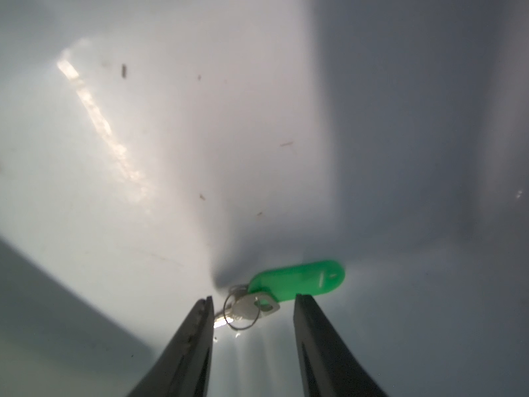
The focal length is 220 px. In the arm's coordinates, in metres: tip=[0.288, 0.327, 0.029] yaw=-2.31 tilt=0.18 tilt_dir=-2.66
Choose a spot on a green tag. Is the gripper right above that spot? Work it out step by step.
Green tag: pixel (297, 280)
Spot straight below the gripper: (253, 292)
Offset right in the picture ≈ 0.021 m
Offset up in the picture ≈ 0.005 m
Picture right, in the arm's axes = (cos(yaw), sin(yaw)) = (cos(-2.31), sin(-2.31)) = (-0.674, -0.739)
Picture up, in the arm's axes = (-sin(yaw), cos(yaw)) = (0.739, -0.674)
Move = offset right × picture right + offset up × picture up = 0.021 × (-0.674, -0.739) + 0.005 × (0.739, -0.674) = (-0.010, -0.019) m
New position = tip + move = (0.288, 0.327) + (-0.010, -0.019) = (0.278, 0.308) m
Distance to move = √((-0.010)² + (-0.019)²) = 0.021 m
Lined up (within 0.02 m)? 0.021 ≥ 0.02, so no
